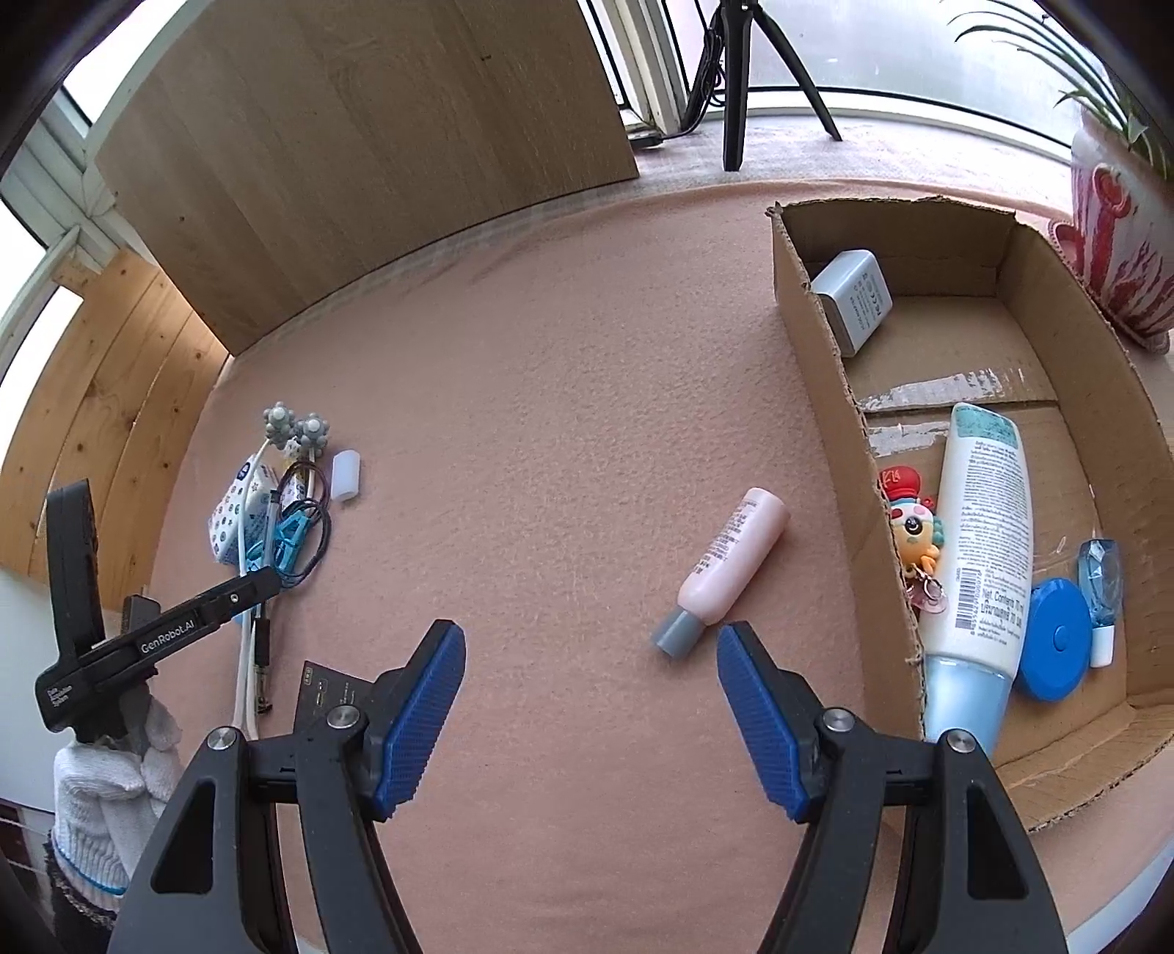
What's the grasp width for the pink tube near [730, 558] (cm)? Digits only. 2.0
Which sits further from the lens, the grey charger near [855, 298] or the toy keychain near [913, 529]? grey charger
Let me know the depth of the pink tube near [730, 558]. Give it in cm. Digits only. 15.8
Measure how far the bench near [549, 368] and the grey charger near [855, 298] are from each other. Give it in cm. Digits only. 16.5
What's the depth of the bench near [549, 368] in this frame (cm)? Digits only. 24.5
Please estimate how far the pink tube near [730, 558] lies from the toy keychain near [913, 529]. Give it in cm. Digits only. 7.0
